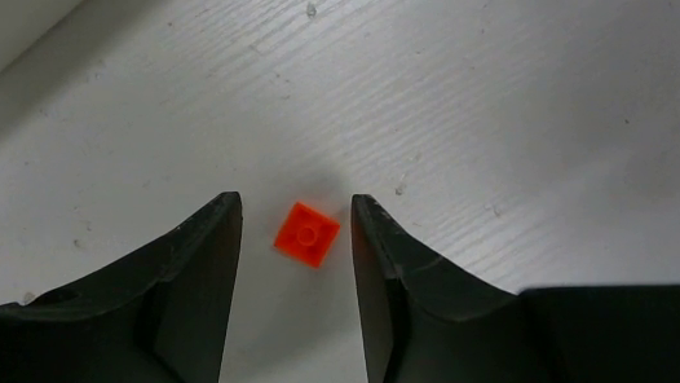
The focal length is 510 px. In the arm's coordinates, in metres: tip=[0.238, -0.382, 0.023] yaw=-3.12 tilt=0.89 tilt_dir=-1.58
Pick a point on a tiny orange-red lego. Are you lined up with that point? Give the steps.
Tiny orange-red lego: at (306, 232)
Spot straight below the gripper: (302, 201)
Offset right in the picture ≈ 0.001 m
Offset up in the picture ≈ -0.009 m
Picture right, in the arm's axes = (cos(yaw), sin(yaw)) = (cos(-3.12), sin(-3.12)) = (-1.000, -0.022)
Picture up, in the arm's axes = (-sin(yaw), cos(yaw)) = (0.022, -1.000)
Move = offset right × picture right + offset up × picture up = 0.001 × (-1.000, -0.022) + (-0.009) × (0.022, -1.000) = (-0.001, 0.009) m
New position = tip + move = (0.238, -0.382) + (-0.001, 0.009) = (0.237, -0.373) m
Distance to move = √((-0.001)² + 0.009²) = 0.009 m
Lined up (within 0.02 m)? 0.009 < 0.02, so yes
